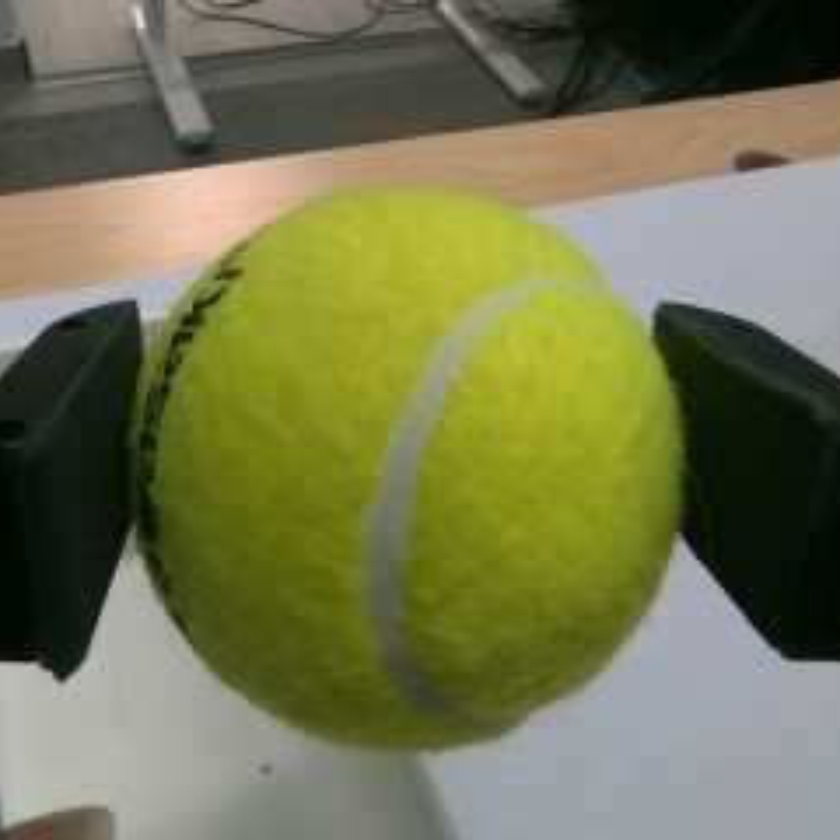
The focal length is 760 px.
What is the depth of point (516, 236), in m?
0.07
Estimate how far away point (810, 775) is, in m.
0.24
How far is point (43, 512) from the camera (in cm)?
7.4
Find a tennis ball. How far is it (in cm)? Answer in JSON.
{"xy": [404, 439], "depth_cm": 6.0}
